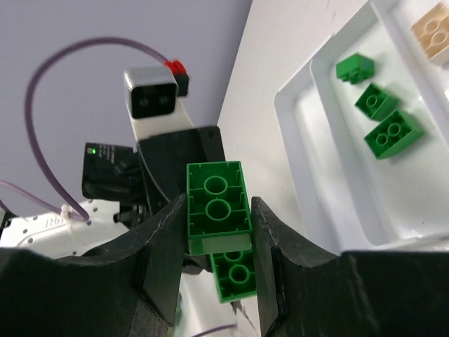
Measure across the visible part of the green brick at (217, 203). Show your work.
Physical size ≈ 5.0 cm
Edges: (215, 162), (220, 252)
Size in pixels = sqrt((220 - 215)^2 + (252 - 162)^2) = 90 px
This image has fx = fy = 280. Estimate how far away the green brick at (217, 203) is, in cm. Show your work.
Distance from the camera = focal length * physical size / size in pixels = 280 * 5.0 / 90 = 15.6 cm
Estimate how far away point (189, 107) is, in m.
0.748
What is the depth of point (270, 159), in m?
0.520
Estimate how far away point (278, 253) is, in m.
0.074
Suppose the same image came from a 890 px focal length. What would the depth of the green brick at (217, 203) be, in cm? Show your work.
Distance from the camera = focal length * physical size / size in pixels = 890 * 5.0 / 90 = 49.4 cm
